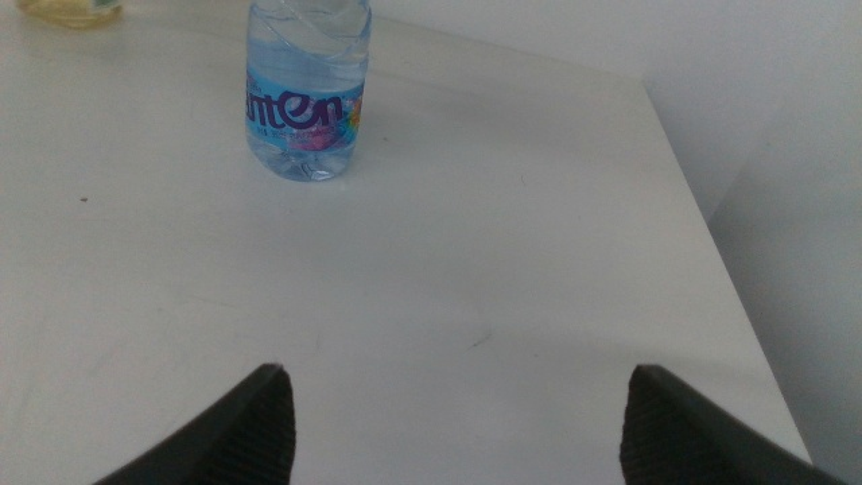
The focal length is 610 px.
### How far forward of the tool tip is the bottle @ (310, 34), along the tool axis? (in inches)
Along the tool axis, the bottle @ (310, 34) sits beyond the tool tip by 9.3in.

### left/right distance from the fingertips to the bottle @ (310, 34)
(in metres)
Centering the tool tip on the bottle @ (310, 34) calls for a sideways translation of 0.071m to the left.

